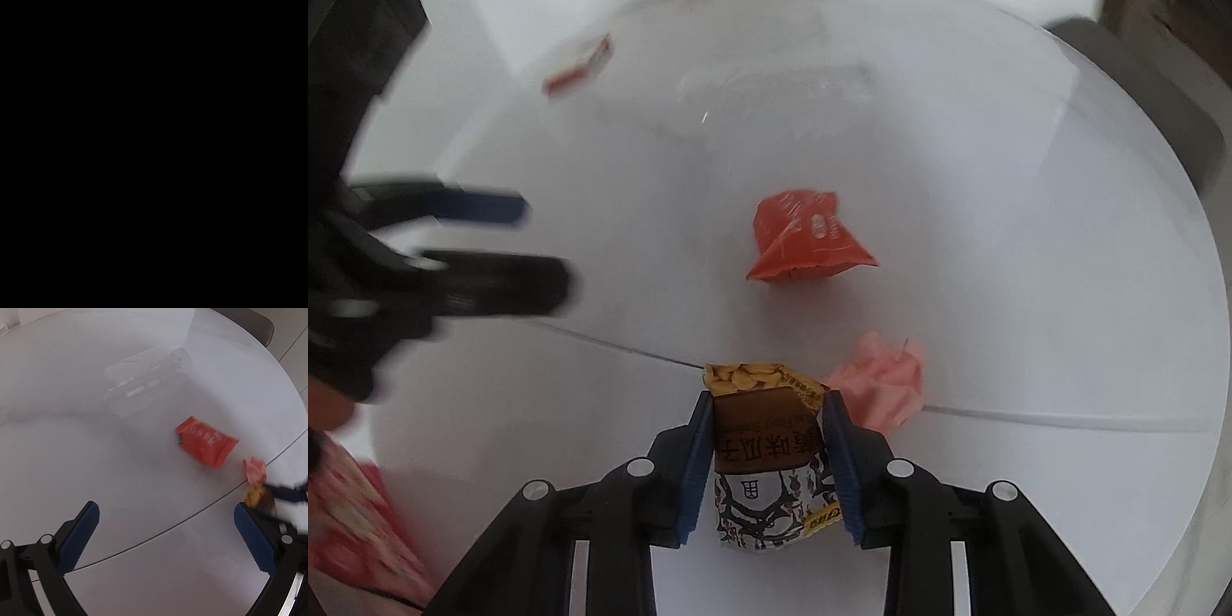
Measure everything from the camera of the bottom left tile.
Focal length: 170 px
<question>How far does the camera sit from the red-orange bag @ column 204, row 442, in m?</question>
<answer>0.185 metres from the camera.</answer>
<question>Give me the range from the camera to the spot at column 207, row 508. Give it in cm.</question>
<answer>Close to 18.0 centimetres.</answer>
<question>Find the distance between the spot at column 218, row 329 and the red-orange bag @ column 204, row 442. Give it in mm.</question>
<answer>About 442 millimetres.</answer>
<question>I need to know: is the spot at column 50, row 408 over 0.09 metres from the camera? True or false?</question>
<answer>True</answer>
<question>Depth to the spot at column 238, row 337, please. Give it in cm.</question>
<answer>The depth is 36.8 centimetres.</answer>
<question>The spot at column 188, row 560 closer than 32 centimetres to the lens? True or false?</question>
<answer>True</answer>
